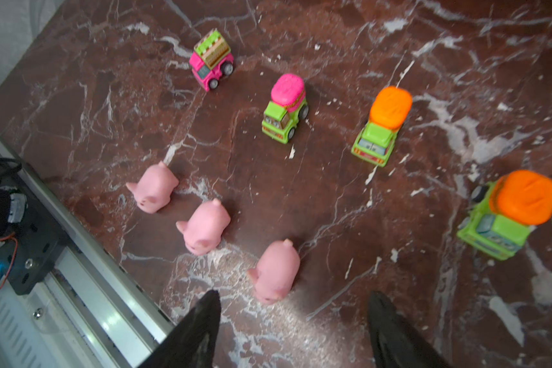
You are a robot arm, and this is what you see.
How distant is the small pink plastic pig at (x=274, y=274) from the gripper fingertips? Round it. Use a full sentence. The straight-line distance between the gripper tips and the small pink plastic pig at (x=274, y=274) is 7 cm.
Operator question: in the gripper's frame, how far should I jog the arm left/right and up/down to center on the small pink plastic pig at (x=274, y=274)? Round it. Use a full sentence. Aligning the claw with the small pink plastic pig at (x=274, y=274) in gripper coordinates takes 1 cm left and 5 cm down.
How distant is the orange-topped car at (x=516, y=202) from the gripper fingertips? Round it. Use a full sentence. The straight-line distance between the gripper tips and the orange-topped car at (x=516, y=202) is 14 cm.
